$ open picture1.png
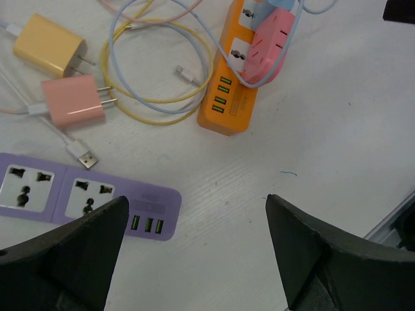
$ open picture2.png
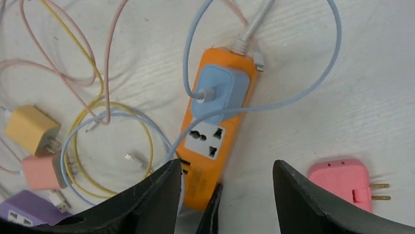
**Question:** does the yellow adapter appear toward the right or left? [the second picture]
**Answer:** left

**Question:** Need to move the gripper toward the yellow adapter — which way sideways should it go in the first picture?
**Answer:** left

